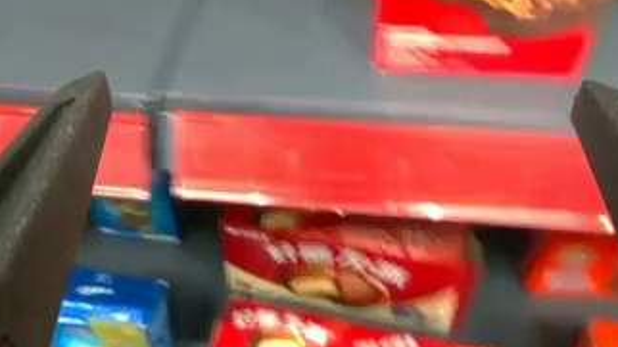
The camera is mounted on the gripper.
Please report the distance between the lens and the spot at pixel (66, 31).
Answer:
0.312m
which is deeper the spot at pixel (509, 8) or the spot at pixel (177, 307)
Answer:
the spot at pixel (177, 307)
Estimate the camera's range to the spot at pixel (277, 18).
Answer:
0.322m
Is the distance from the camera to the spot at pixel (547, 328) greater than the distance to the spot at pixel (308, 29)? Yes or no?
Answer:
yes
